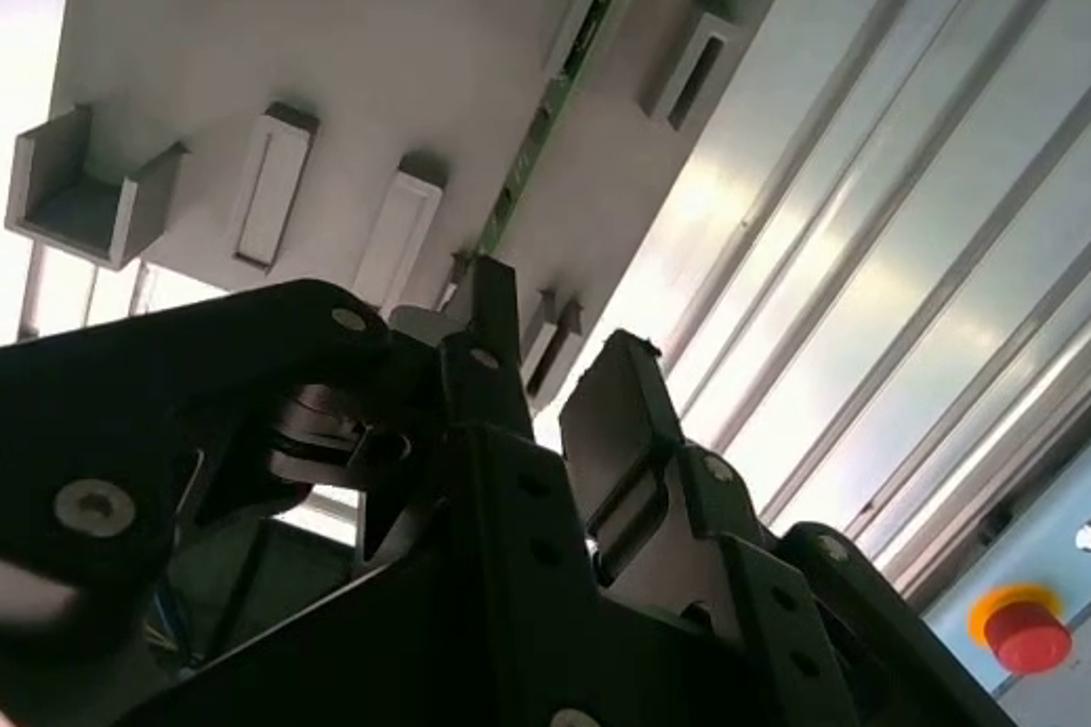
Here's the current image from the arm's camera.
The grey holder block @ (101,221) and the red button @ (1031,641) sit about 15.1 in from each other.
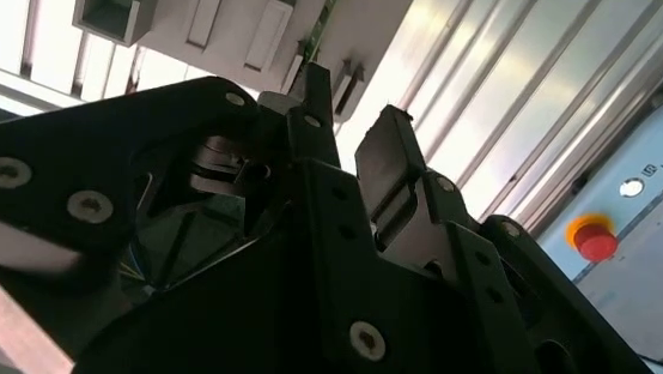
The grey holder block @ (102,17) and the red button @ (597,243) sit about 15.6 in from each other.
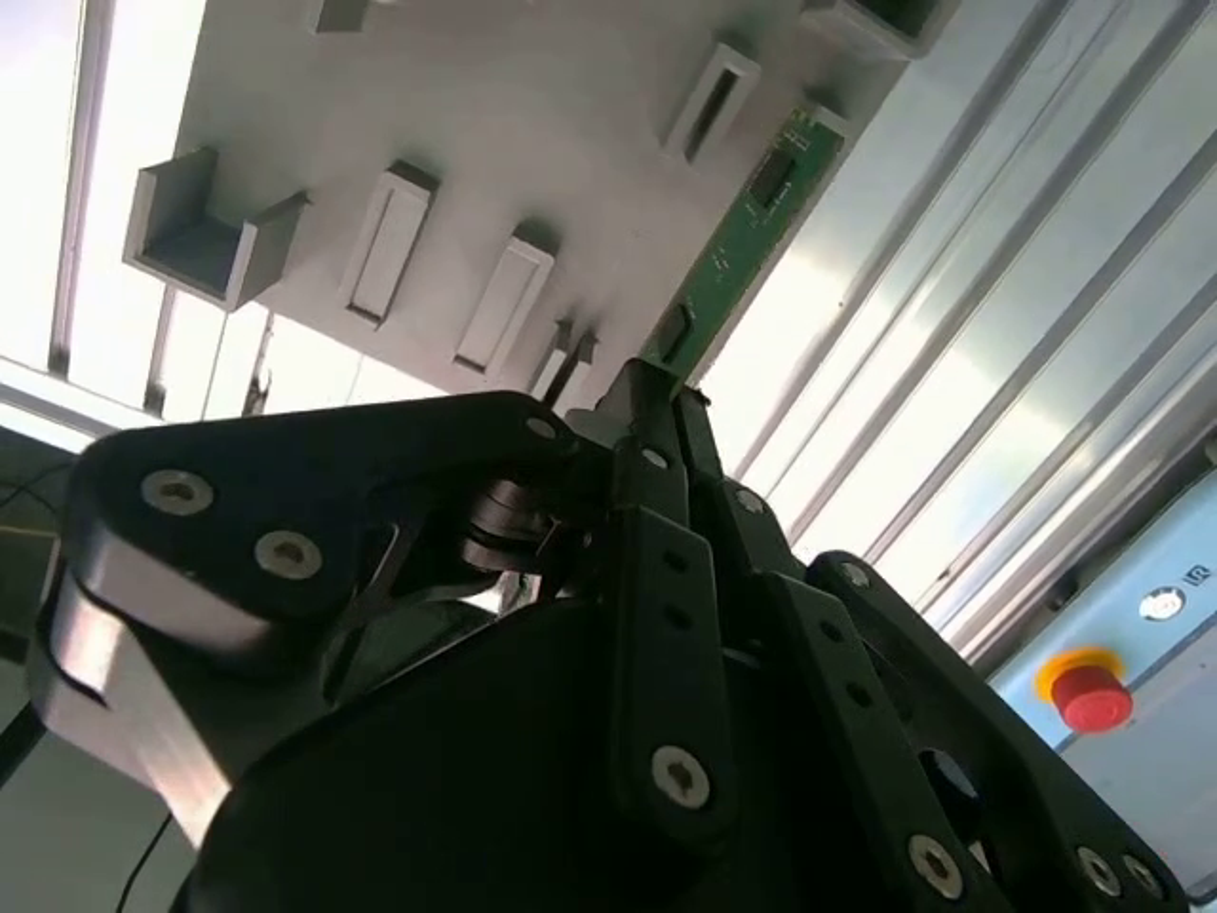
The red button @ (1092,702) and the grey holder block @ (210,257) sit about 15.5 in from each other.
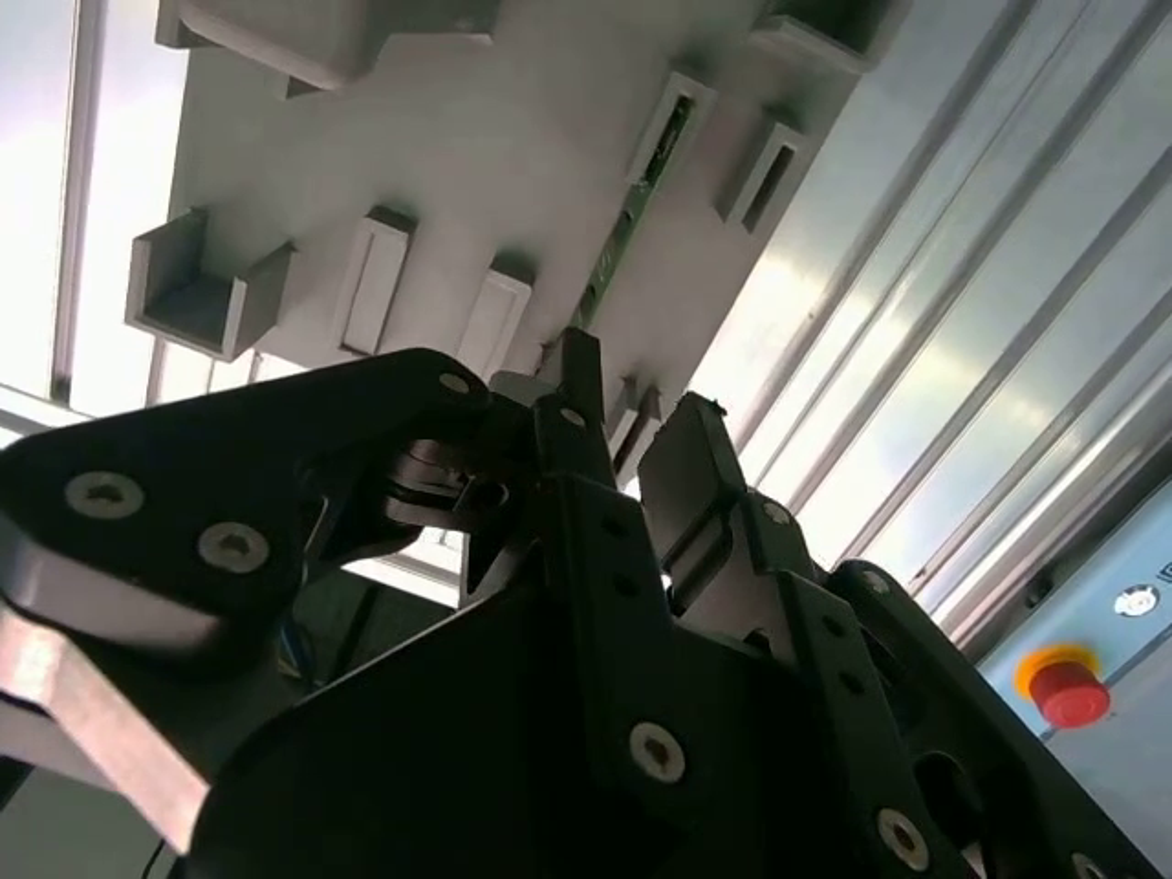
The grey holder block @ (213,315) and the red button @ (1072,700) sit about 15.1 in from each other.
